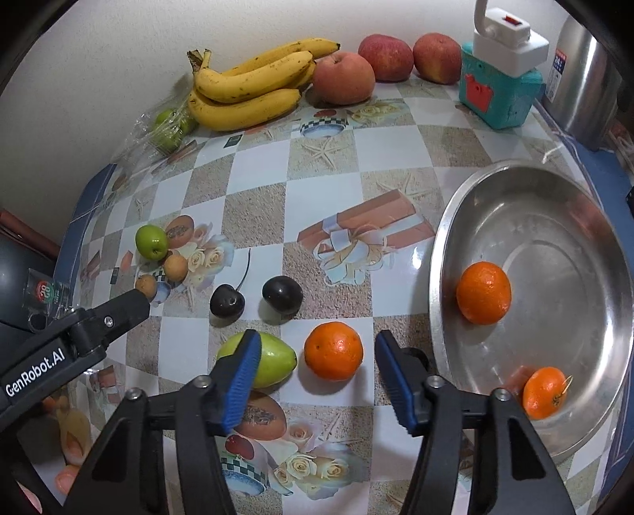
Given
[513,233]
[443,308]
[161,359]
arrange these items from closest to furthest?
[443,308], [513,233], [161,359]

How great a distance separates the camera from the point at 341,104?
9.33 inches

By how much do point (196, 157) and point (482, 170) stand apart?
1.050 feet

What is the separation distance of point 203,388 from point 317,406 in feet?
0.340

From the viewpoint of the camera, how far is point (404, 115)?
0.685 ft

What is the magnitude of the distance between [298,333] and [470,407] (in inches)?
4.98

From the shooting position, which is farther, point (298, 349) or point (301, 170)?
point (301, 170)

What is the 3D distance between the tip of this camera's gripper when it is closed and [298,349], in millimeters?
43

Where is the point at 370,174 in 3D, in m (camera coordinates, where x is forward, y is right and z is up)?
(0.194, 0.047, 0.084)

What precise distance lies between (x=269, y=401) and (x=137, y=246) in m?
0.205

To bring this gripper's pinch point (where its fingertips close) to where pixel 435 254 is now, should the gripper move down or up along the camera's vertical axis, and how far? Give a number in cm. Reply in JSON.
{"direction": "up", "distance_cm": 4.7}

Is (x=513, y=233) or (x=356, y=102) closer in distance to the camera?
(x=513, y=233)

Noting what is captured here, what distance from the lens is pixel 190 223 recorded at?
23.3 cm

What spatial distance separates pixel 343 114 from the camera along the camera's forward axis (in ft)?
0.749

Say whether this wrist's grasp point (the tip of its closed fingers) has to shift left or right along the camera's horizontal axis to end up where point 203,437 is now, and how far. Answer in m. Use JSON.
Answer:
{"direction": "left", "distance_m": 0.031}

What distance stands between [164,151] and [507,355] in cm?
48.0

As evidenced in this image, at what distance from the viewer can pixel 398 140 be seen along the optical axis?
19.8 cm

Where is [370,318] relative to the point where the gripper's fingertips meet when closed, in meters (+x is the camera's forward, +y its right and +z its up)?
(0.031, 0.036, 0.005)

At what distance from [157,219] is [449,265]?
1.028 ft

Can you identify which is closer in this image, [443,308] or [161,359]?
[443,308]

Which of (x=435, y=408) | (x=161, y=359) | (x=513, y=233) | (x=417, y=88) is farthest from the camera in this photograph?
(x=417, y=88)

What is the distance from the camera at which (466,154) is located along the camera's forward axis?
0.177 meters

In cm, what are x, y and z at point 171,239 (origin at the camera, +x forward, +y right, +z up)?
(23.5, -16.1, 3.7)

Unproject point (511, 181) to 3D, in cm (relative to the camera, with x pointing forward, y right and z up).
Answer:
(13.7, 15.7, 7.3)

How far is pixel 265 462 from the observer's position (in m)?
0.140

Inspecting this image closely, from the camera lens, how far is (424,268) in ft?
0.527

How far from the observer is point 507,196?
0.146 meters
